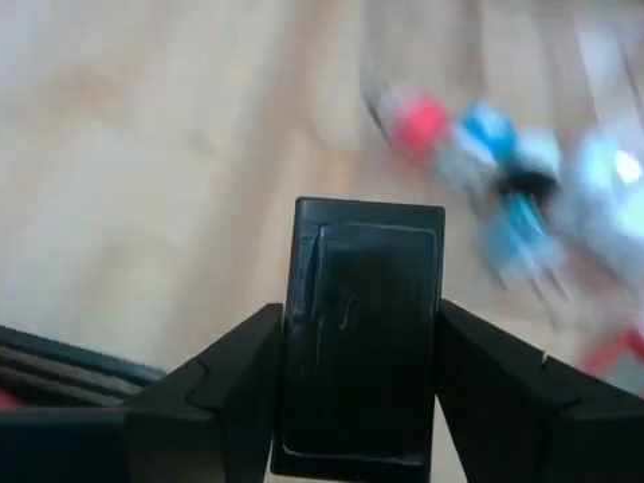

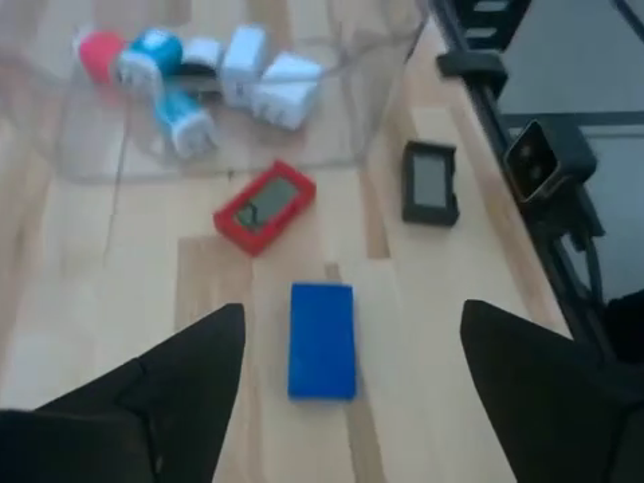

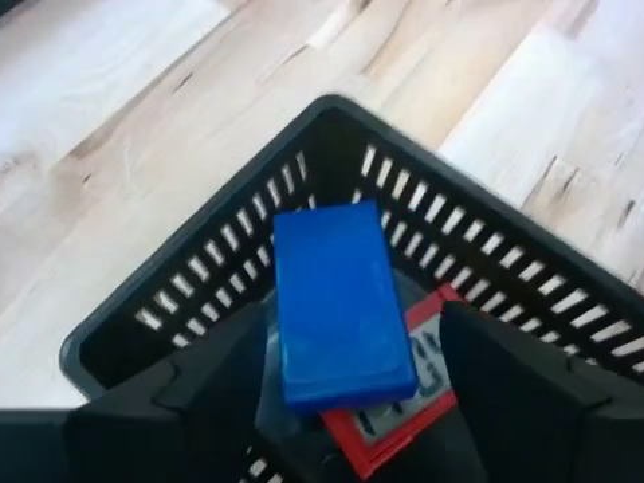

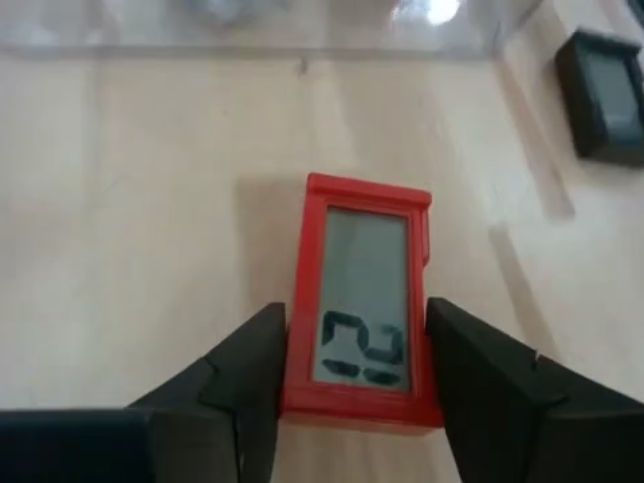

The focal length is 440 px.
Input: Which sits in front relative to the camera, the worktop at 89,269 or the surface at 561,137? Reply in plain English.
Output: Of the worktop at 89,269 and the surface at 561,137, the shallower in depth is the worktop at 89,269.
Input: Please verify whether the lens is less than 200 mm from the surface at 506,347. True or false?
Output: True
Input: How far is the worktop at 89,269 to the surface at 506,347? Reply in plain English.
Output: The distance separating the worktop at 89,269 and the surface at 506,347 is roughly 113 mm.
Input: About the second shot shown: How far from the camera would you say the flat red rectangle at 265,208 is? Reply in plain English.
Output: The flat red rectangle at 265,208 appears at a camera distance of 289 mm.
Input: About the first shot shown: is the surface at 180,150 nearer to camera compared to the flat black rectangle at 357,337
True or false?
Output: False
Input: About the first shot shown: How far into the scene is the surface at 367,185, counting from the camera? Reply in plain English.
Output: The camera is separated from the surface at 367,185 by 275 mm.
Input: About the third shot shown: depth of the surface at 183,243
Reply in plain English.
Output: Seen from the camera, the surface at 183,243 lies at a depth of 123 mm.
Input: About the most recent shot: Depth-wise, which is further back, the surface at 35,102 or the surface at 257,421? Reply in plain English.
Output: Depth comparison of the surface at 35,102 and the surface at 257,421: the farther is the surface at 35,102.
